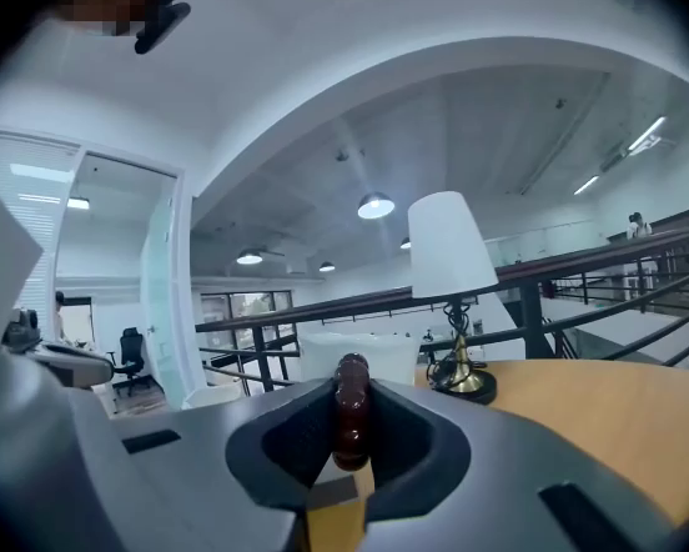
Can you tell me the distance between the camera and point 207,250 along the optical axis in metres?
3.989

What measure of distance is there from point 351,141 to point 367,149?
0.343 m

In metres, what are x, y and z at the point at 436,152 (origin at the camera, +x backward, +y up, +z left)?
(-3.038, 2.365, -1.699)

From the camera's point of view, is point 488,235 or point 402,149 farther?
point 488,235

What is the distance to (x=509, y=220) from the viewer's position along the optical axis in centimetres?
413.3

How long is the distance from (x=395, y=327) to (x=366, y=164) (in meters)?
4.580

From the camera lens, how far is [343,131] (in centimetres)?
250.5

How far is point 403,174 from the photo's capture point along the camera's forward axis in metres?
3.622

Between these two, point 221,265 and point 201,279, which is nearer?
point 201,279

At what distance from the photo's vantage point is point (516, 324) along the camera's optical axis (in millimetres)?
2488

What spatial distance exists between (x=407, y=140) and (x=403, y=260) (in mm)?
3433

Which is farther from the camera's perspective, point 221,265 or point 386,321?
point 386,321

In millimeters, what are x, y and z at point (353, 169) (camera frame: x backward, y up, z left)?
(-3319, 2007, -159)

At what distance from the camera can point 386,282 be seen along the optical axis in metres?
5.771

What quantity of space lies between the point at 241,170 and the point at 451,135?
335.8 centimetres

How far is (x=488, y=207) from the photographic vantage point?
4.401 metres

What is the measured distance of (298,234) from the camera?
205.52 inches

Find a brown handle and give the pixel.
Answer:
(350, 410)
